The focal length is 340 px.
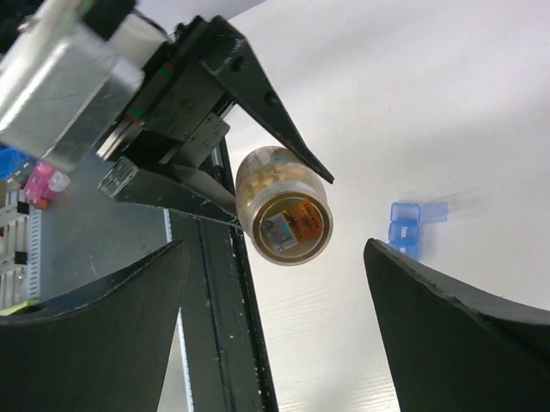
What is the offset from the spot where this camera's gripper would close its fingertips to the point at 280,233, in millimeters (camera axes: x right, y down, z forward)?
(2, -5, 11)

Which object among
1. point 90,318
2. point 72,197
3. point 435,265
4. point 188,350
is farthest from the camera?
point 72,197

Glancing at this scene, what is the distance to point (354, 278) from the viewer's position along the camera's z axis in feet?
1.62

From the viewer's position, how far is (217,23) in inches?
5.65

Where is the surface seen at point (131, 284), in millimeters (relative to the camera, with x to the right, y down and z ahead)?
(-41, 21, 93)

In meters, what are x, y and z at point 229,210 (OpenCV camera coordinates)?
(-0.031, 0.002, 0.209)

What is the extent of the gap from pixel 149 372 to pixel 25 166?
0.86 metres

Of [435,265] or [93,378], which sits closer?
[93,378]

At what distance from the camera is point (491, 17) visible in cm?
51.8

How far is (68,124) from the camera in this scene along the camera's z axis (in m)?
0.10

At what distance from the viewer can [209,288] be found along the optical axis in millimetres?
572

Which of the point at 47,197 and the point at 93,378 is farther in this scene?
the point at 47,197

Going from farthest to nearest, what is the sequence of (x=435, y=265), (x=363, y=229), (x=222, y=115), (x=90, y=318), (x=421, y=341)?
(x=363, y=229) > (x=435, y=265) > (x=222, y=115) > (x=421, y=341) > (x=90, y=318)

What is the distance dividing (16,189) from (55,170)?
0.465 ft

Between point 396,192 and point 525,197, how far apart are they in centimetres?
16.4

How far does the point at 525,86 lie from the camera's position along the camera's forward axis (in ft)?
1.56

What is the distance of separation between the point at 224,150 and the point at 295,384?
414 mm

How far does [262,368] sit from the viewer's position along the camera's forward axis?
51.0 cm

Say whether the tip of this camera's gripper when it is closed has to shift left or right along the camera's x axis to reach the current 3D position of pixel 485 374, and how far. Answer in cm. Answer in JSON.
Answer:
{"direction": "right", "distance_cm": 4.2}

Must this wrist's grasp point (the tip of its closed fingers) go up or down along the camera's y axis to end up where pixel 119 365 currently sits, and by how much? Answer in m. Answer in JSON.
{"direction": "down", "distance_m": 0.024}

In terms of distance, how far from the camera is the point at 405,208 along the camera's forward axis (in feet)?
1.56

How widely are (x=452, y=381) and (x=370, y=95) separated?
54.4cm

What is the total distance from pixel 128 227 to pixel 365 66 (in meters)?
0.54

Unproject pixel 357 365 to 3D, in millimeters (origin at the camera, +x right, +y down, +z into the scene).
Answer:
(108, 217, 461)

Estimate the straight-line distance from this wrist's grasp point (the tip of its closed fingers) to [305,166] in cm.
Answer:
5.7

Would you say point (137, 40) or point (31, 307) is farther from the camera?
point (137, 40)

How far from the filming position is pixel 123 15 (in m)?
0.10
